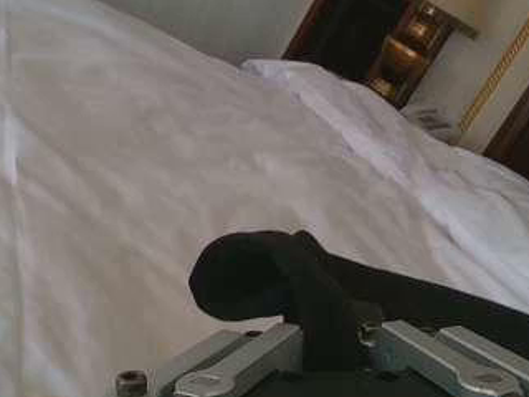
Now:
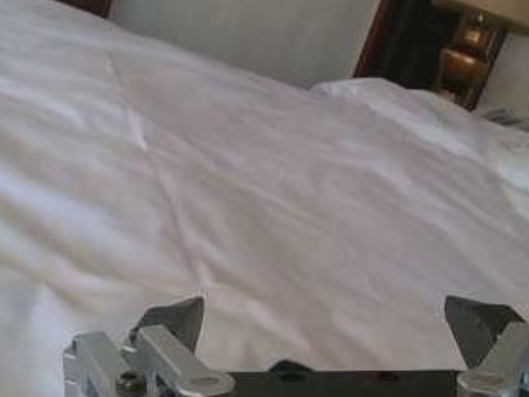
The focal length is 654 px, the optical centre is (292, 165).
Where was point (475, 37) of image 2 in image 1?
[420, 29]
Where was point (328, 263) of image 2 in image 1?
hidden
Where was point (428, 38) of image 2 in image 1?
[373, 15]
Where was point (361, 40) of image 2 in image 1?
[305, 5]
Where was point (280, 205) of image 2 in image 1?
[169, 273]
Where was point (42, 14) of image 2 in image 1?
out of view
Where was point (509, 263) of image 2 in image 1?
hidden
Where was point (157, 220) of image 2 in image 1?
out of view
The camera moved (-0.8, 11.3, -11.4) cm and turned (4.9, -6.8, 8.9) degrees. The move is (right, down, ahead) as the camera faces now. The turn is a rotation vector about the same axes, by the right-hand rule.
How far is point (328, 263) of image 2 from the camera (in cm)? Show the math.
Same point in image 1: hidden, so can't triangulate
Depth ≈ 58.3 cm
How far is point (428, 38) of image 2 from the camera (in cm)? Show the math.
Same point in image 1: (373, 15)
Lens distortion: small
Without the rotation = (373, 15) rotated by (-4.9, 6.8, -8.9) degrees = (431, 54)
Shift in y = 54 − 38 = 16 px
Pixels from centre = 54 − 165 = -111 px
Depth = (focal length × move down − pixels from centre × move ahead) / shift = (654 × 11.3 − (-111) × (-11.4)) / 16 = (7390.2 − 1265.4) / 16 = 6124.8 / 16 = 382.8 cm
